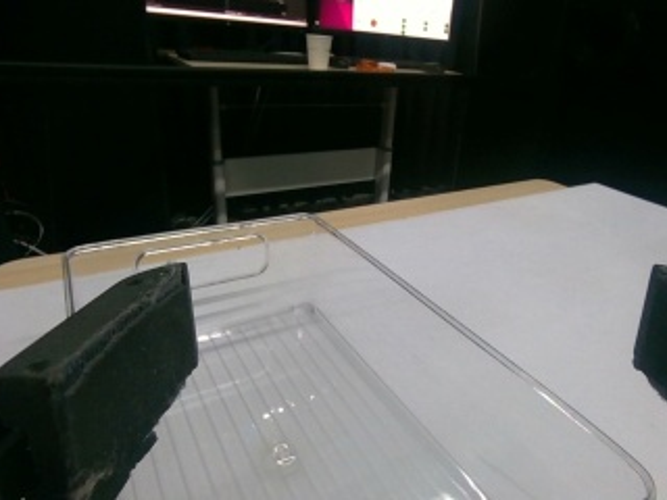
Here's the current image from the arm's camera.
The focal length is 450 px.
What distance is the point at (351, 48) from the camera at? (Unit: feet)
Somewhere near 5.6 ft.
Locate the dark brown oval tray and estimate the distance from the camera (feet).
I'd need a view that shows the dark brown oval tray, and this one doesn't.
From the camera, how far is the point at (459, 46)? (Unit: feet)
Maybe 5.1 ft.
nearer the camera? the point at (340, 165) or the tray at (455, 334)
The tray at (455, 334) is closer.
